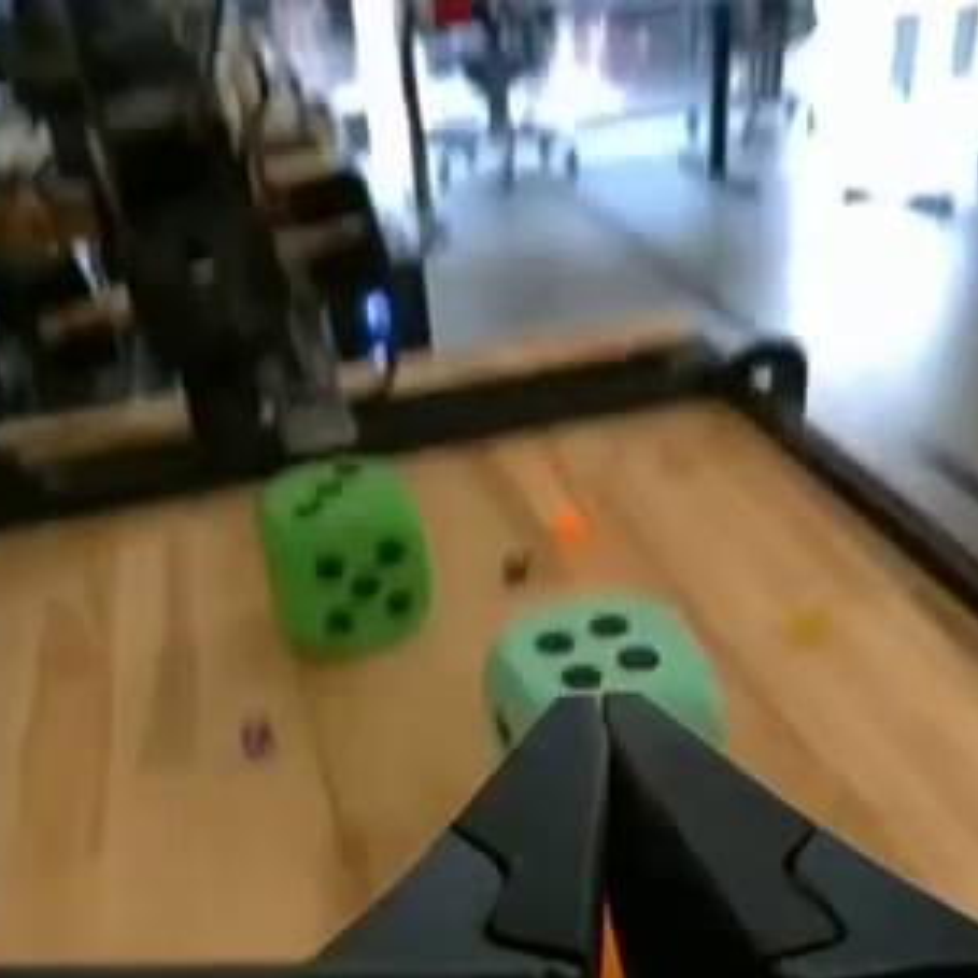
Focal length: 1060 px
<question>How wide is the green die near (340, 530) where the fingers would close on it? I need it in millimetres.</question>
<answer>80 mm</answer>
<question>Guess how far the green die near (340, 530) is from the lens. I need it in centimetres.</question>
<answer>53.0 cm</answer>
